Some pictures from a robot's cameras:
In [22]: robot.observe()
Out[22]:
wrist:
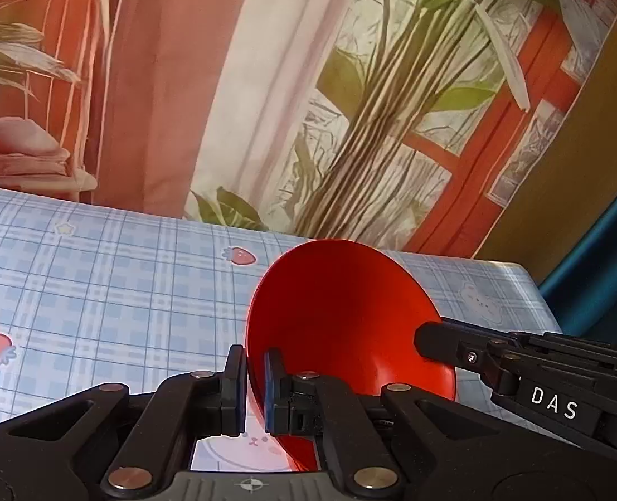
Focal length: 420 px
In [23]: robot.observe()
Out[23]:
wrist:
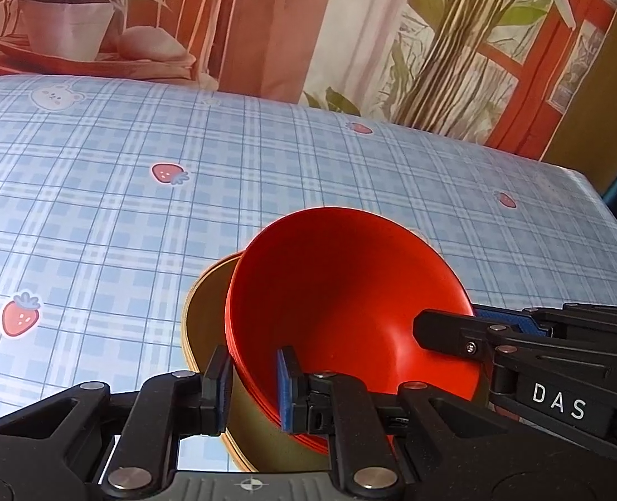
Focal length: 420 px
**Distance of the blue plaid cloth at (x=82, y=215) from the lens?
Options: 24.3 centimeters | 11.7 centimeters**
24.3 centimeters

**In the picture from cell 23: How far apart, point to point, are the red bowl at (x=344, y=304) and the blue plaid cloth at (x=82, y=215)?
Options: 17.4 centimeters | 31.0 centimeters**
17.4 centimeters

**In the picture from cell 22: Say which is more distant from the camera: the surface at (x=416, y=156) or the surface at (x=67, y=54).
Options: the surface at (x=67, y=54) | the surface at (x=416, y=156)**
the surface at (x=416, y=156)

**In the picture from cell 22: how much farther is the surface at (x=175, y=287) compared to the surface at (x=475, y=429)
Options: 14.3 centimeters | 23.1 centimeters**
23.1 centimeters

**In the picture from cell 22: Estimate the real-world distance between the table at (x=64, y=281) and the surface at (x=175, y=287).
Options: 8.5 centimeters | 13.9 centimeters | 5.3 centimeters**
8.5 centimeters

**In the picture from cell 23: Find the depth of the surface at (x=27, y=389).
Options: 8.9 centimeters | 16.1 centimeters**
16.1 centimeters

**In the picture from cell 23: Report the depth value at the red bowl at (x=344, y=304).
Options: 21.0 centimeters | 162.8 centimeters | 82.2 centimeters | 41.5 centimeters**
21.0 centimeters

